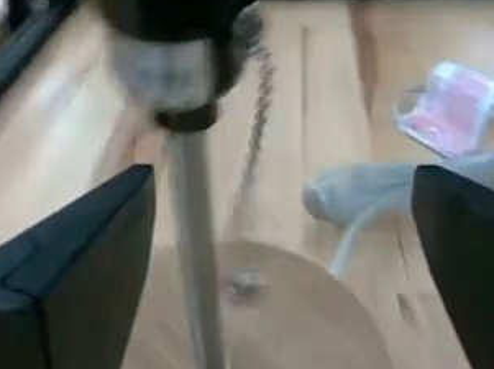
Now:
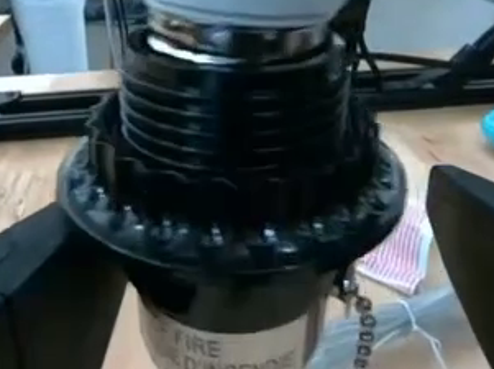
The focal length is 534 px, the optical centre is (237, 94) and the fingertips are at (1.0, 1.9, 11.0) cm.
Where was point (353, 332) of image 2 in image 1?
[389, 182]
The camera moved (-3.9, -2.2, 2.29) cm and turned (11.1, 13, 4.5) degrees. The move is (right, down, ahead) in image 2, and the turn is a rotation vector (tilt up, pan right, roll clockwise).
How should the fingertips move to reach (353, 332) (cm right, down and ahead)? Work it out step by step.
Same point in image 1: (389, 182)
Lens distortion: small
With the camera's turn undone = (389, 182) rotated by (-11.1, -13, -4.5) degrees = (279, 280)
Parallax in x = 279 − 353 = -74 px
Pixels from centre = 279 − 237 = 42 px
Depth = (focal length × move right − pixels from centre × move ahead) ÷ parallax = (534 × (-3.9) − 42 × 2.29) ÷ (-74) = (-2082.6 − 96.18) ÷ (-74) = -2178.78 ÷ (-74) = 29.4 cm
Right of the camera = (x − centre x) × depth ÷ focal length = (353 − 237) × 29.4 ÷ 534 = 6.4 cm
Down from the camera = (y − centre y) × depth ÷ focal length = (332 − 94) × 29.4 ÷ 534 = 13.1 cm
Offset = (right, down, depth) − fingertips = (6.4, 13.1, 29.4) − (1.0, 1.9, 11.0) = (5.4, 11.2, 18.4) cm
Is that point where the fingertips would close? no
